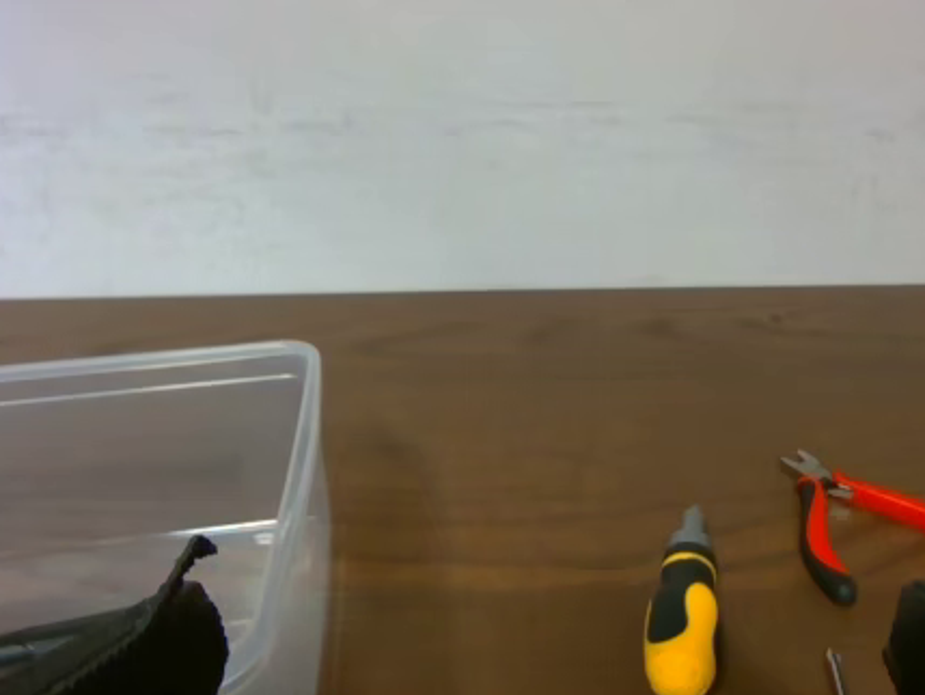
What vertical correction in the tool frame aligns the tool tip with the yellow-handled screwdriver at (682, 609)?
down by 12.2 cm
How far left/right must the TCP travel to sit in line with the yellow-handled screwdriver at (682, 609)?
right by 5.1 cm
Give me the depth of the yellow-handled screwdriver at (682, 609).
27.3 cm
